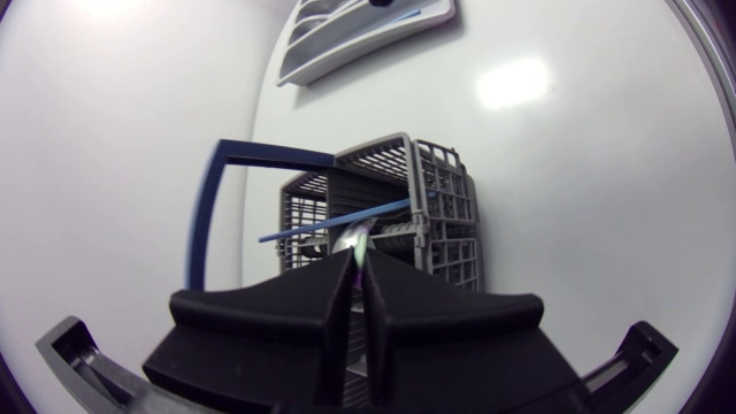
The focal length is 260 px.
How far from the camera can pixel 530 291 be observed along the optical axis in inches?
6.85

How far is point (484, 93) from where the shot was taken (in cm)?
23.3

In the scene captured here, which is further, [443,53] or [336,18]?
[336,18]

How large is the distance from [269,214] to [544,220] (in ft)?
1.56

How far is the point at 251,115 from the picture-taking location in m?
0.69

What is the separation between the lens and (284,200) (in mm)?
244

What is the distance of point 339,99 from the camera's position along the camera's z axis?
404mm

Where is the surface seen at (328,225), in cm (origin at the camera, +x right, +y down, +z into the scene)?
(-2.0, 2.7, 18.1)

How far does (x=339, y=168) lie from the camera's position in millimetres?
197

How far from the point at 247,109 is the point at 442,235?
692 millimetres

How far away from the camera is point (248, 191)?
61.3 cm

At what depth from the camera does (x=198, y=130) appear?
1.863 ft

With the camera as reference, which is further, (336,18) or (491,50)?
(336,18)

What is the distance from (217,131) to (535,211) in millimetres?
691

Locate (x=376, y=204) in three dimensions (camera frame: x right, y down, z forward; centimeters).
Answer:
(1.7, 1.4, 22.7)

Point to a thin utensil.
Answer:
[359, 239]

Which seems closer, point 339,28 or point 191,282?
point 191,282

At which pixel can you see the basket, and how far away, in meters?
(443, 219), 0.152 meters

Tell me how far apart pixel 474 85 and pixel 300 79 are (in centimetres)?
32.9
